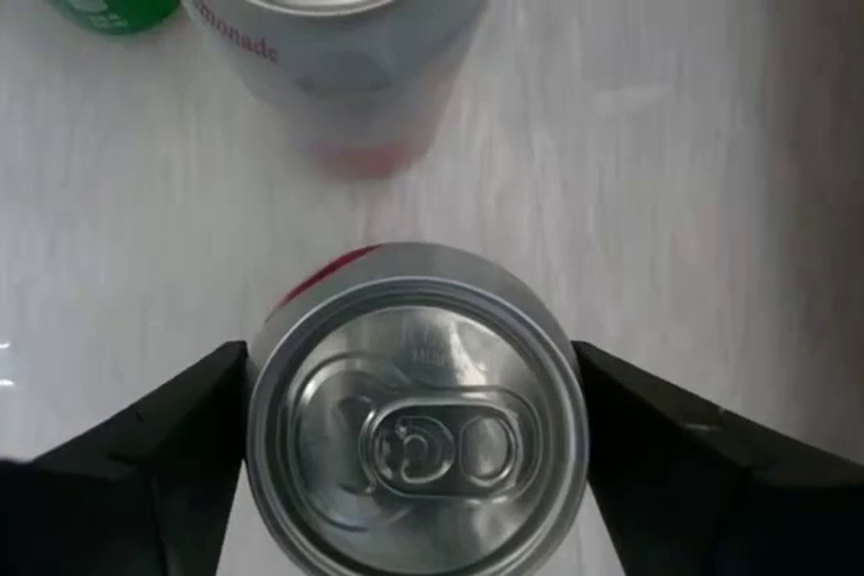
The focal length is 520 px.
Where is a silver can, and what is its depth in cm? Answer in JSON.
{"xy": [418, 440], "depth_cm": 9.4}
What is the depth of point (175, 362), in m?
0.216
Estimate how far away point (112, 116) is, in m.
0.212
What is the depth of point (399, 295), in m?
0.095
